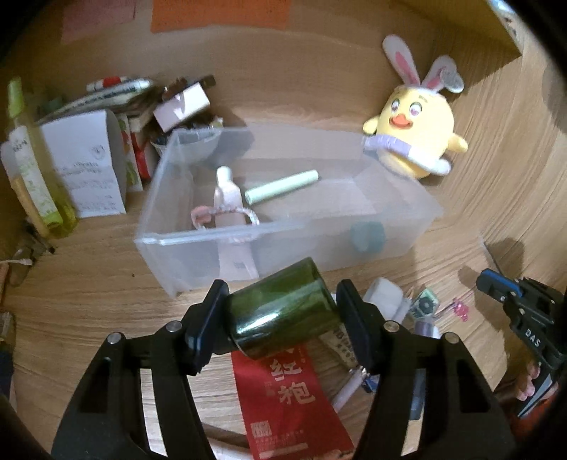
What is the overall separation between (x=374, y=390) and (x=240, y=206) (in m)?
0.213

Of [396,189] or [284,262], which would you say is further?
[396,189]

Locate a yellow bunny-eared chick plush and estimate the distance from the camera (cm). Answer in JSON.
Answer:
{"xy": [415, 142], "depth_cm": 28.1}

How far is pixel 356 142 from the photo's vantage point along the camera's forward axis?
275 mm

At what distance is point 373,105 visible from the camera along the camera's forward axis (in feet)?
1.200

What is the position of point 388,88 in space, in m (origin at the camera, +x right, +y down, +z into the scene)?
(0.214, -0.288, 0.337)

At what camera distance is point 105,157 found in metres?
0.161

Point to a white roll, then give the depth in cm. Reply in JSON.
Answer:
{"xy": [385, 299], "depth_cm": 14.6}

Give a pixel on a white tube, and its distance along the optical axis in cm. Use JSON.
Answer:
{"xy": [229, 198], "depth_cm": 23.0}

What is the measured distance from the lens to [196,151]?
0.233m

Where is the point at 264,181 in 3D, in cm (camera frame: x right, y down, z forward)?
(-2.5, -6.3, 28.3)

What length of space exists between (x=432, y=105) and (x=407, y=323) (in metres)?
0.332

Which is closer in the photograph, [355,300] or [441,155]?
[355,300]

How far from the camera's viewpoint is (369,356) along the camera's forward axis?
0.212 ft

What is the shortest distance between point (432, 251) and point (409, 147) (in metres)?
0.158

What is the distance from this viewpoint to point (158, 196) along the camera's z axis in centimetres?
13.8

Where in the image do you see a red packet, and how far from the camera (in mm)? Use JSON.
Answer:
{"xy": [289, 393], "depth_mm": 109}

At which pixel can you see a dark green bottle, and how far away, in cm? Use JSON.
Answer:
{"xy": [280, 311], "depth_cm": 9.6}

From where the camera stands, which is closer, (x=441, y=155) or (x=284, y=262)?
(x=284, y=262)

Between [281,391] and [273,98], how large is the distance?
0.385m

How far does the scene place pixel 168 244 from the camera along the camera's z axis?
113 mm

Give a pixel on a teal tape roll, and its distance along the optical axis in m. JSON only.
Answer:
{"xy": [367, 237], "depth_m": 0.170}

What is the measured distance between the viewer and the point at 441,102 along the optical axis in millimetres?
250
